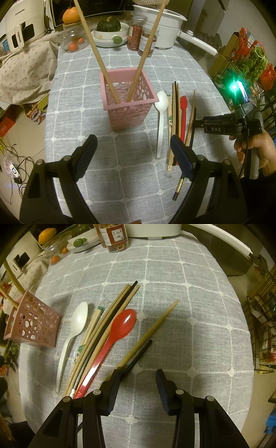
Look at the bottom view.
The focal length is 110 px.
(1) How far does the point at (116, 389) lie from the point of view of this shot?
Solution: 96mm
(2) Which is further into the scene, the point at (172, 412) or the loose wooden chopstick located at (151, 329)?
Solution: the loose wooden chopstick located at (151, 329)
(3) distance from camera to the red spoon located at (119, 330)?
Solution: 133mm
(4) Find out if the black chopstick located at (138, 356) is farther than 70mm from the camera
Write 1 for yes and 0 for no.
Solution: 1
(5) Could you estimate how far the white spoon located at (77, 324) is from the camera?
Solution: 138mm
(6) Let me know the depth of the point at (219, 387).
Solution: 106mm
